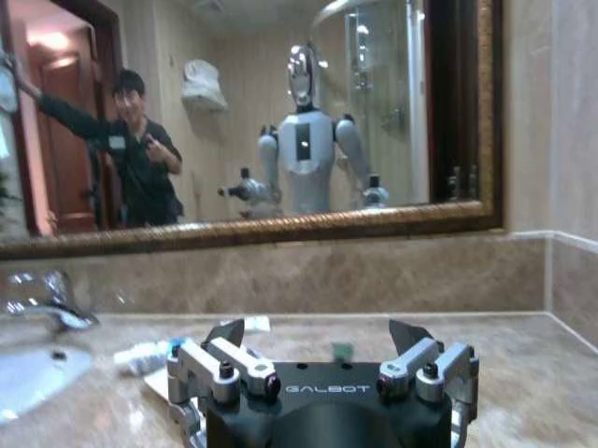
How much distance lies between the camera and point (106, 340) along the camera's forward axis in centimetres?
69.8

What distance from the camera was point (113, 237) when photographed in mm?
797

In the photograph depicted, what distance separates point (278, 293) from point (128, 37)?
93.70 inches

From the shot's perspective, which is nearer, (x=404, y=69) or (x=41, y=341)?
(x=41, y=341)

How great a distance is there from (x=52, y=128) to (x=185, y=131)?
949 millimetres

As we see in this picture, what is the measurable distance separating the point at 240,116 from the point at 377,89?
1.366m

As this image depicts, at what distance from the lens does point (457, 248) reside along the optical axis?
0.627m

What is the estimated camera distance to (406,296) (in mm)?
657

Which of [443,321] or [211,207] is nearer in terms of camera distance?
[443,321]

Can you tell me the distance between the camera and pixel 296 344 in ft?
1.952

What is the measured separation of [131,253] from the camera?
0.814 meters

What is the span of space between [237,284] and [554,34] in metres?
0.746

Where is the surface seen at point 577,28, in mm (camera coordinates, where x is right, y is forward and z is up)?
(453, 499, 251)

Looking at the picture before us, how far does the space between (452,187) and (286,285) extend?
4.072 feet

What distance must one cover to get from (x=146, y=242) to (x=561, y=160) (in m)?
0.923

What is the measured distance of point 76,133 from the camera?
176.8 cm

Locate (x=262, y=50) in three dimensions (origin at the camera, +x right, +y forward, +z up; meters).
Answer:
(-0.396, 2.964, 1.327)

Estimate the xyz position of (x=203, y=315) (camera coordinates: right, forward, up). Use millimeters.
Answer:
(-252, 769, -161)

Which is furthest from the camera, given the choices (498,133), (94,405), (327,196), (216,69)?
(216,69)

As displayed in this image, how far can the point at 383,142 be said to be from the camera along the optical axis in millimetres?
3055

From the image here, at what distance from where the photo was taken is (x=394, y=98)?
295.1cm

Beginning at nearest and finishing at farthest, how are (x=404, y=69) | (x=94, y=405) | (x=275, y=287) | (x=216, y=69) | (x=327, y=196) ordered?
(x=94, y=405) → (x=275, y=287) → (x=327, y=196) → (x=404, y=69) → (x=216, y=69)

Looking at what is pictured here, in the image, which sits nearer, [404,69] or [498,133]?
[498,133]
